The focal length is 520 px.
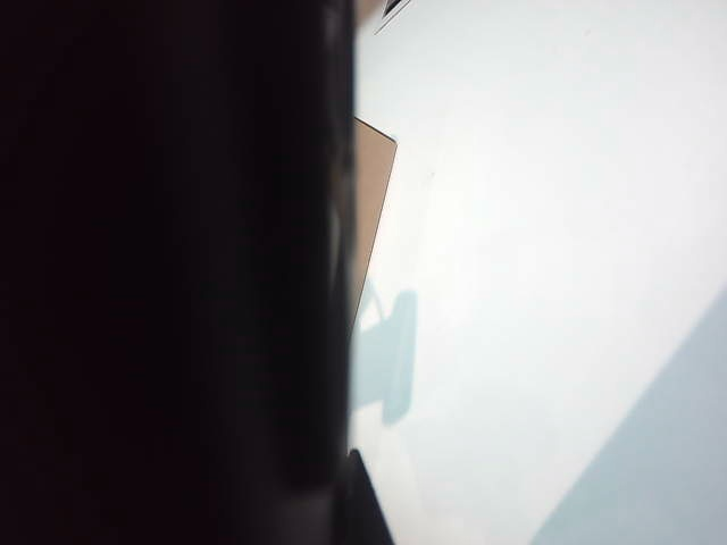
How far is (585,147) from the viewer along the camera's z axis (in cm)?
24.9

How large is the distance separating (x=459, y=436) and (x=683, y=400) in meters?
0.104

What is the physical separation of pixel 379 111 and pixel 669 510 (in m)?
0.428

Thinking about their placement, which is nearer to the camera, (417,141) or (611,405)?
(611,405)

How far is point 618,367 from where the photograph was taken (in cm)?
19.0

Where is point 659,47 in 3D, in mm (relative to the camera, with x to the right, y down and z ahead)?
(130, -101, 234)

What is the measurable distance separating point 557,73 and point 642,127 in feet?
0.273

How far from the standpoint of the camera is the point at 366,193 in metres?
0.402

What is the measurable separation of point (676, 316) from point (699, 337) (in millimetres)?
11

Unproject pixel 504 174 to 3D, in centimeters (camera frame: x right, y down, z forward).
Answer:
(7.7, -5.5, 29.5)

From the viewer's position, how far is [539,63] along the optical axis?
310 millimetres

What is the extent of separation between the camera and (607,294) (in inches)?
8.12

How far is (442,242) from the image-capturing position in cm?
32.2

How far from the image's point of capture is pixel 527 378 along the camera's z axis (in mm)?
223

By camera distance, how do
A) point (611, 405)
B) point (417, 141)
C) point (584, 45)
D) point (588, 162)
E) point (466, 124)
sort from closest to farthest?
point (611, 405) < point (588, 162) < point (584, 45) < point (466, 124) < point (417, 141)

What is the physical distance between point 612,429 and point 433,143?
0.837 feet

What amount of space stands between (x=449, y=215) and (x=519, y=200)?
0.060m

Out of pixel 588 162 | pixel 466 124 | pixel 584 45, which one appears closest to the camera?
pixel 588 162

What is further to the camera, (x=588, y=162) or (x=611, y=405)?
(x=588, y=162)

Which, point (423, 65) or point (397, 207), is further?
point (423, 65)

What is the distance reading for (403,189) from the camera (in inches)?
15.68

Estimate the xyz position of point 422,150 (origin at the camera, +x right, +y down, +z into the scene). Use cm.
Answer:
(4.0, -9.3, 39.7)

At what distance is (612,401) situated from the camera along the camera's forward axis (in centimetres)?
18.7
